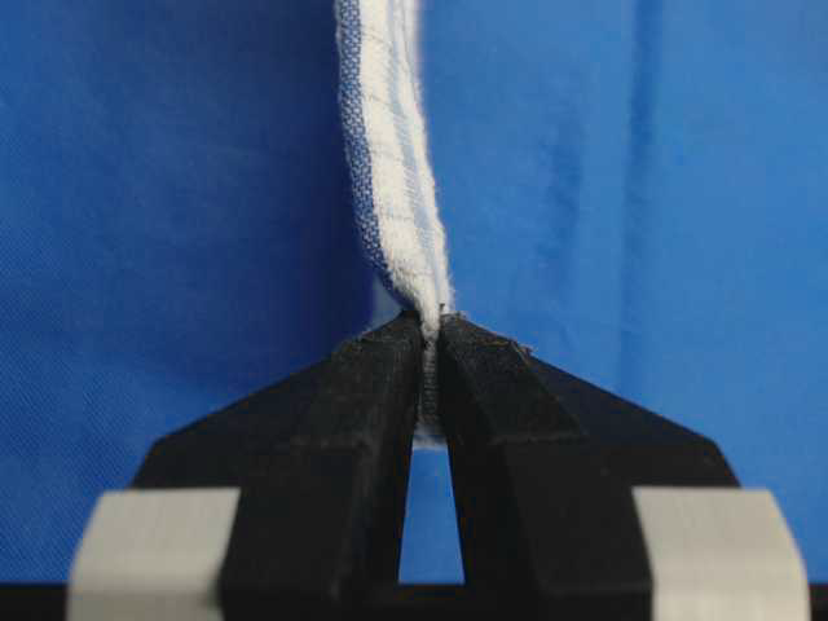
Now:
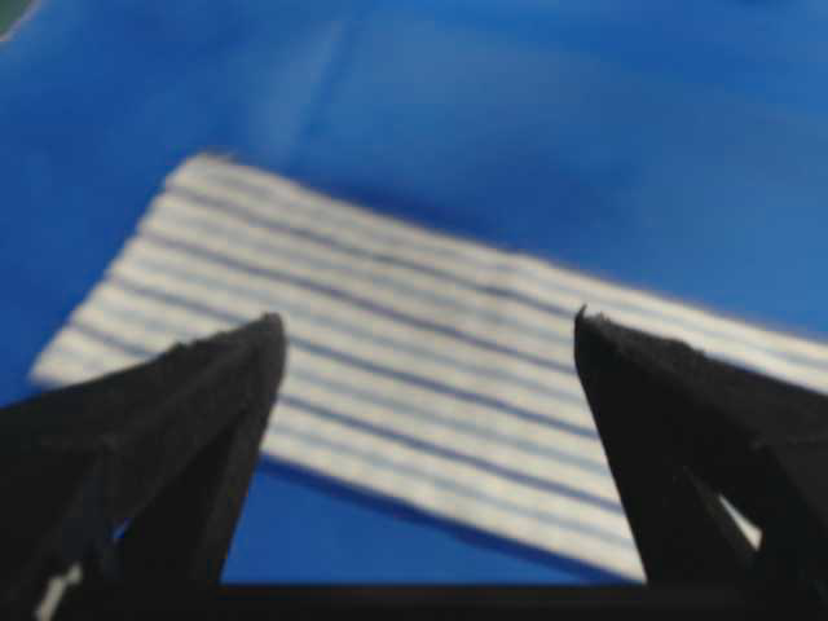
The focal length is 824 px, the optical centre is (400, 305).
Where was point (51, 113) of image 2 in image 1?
out of view
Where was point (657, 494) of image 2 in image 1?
on the gripper
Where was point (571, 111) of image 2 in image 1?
out of view
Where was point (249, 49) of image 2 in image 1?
out of view
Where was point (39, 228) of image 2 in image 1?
out of view
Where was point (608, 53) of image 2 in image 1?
out of view
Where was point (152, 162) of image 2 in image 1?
out of view
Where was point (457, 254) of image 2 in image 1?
out of view
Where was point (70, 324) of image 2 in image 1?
out of view
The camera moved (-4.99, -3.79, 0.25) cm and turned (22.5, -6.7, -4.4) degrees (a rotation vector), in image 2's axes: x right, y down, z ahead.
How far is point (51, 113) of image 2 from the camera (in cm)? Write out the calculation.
Match in image 1: out of view, so can't triangulate
Estimated depth ≈ 42.9 cm
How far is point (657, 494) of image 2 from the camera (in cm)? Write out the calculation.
Match in image 1: it moves with the camera, so can't triangulate
Estimated depth ≈ 12.9 cm
